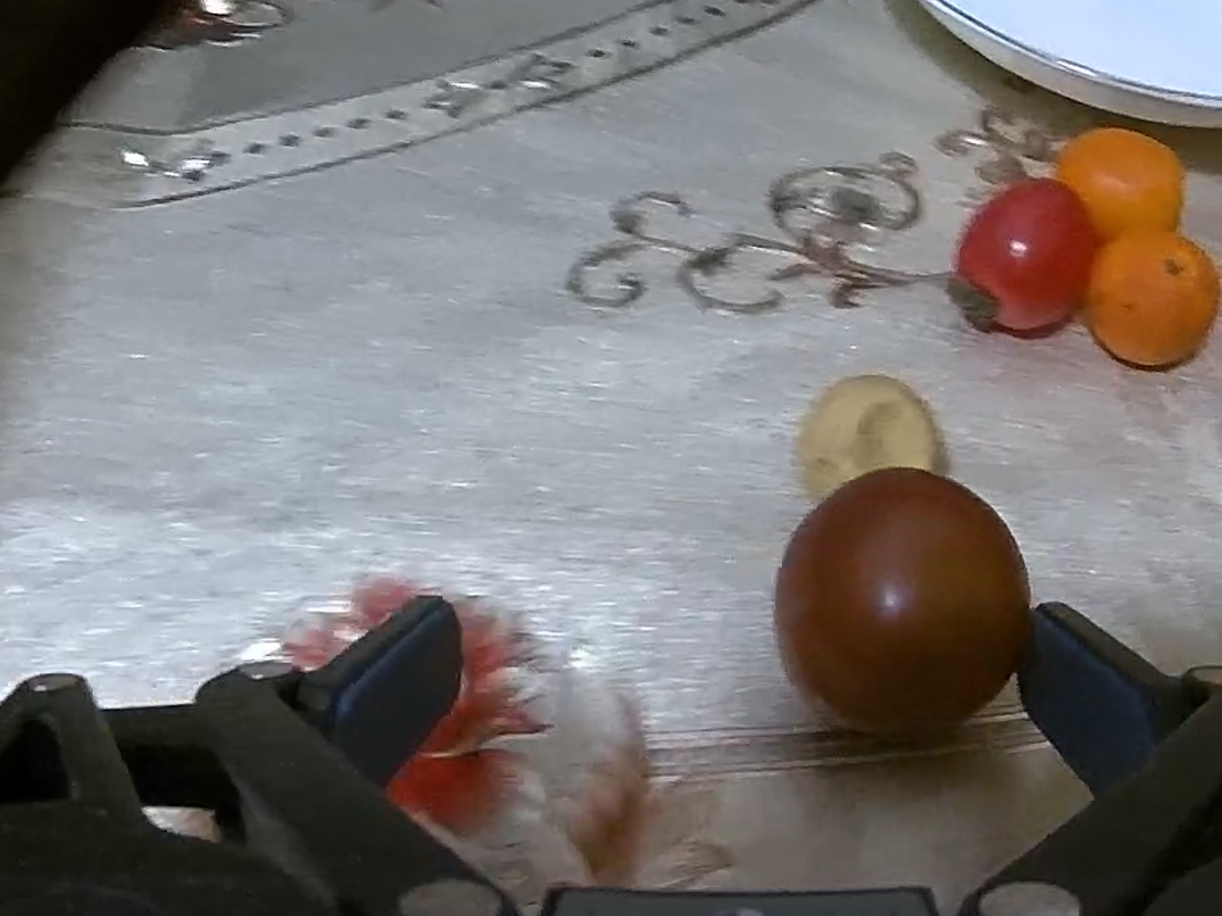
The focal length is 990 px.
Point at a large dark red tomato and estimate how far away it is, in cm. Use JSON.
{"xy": [901, 591], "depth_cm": 12.7}
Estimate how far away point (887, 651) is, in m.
0.126
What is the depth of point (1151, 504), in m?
0.189
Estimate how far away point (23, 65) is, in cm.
24.2
